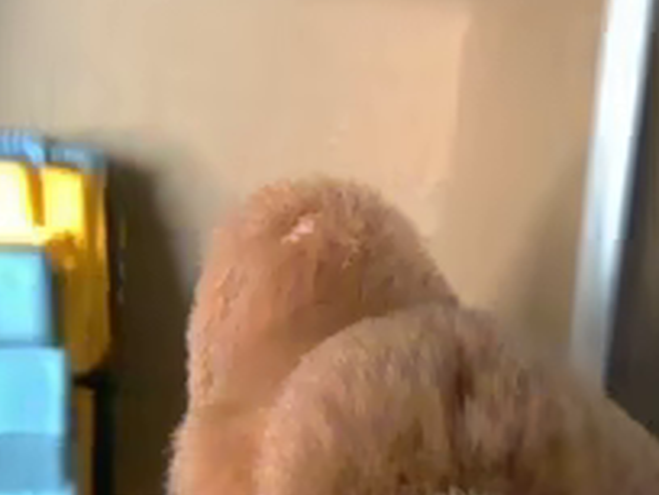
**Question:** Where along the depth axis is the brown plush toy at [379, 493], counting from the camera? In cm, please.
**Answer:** I'd estimate 7.8cm.

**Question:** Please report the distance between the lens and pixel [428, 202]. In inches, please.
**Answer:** 11.3in from the camera.

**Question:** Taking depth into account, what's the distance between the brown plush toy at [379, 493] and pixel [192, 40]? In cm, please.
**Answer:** Around 21.3cm.

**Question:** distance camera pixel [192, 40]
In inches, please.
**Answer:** I'd estimate 10.8in.

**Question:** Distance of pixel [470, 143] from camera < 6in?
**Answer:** no

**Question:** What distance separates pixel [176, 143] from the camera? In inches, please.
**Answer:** About 10.8in from the camera.

